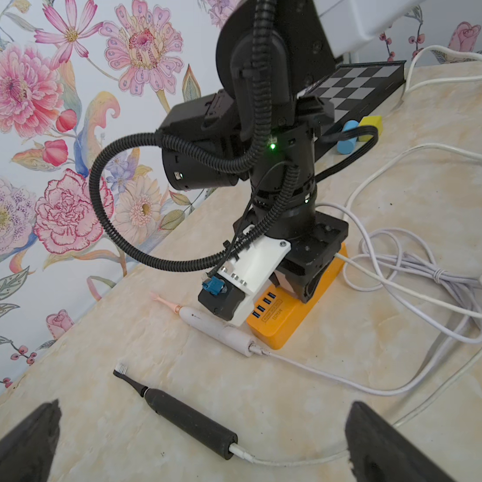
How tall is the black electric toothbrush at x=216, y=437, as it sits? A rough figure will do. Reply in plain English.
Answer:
It stands 2 centimeters high.
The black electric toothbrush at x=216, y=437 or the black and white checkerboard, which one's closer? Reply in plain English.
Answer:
It looks like the black electric toothbrush is nearer.
